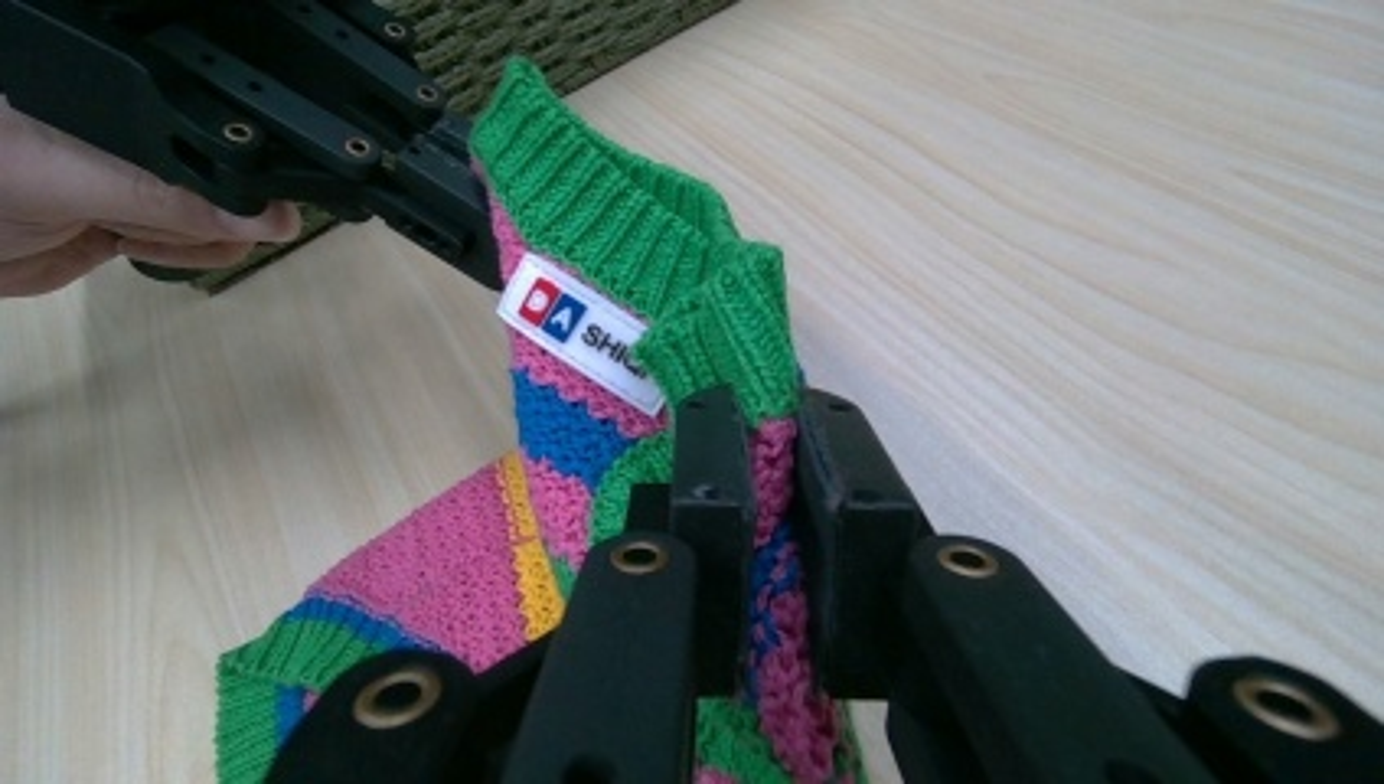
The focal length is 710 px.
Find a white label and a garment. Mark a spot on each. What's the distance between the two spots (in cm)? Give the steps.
White label: at (556, 311), depth ≈ 12.9 cm
Garment: at (455, 586), depth ≈ 18.8 cm
Offset across the image ≈ 7.6 cm
Depth offset = 18.8 − 12.9 = 5.9 cm
Total distance = √(offset across the image² + depth offset²) = √(7.6² + 5.9²) = 9.6 cm
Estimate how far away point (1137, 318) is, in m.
0.20
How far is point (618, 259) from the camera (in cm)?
12.7
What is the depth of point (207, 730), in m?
0.20
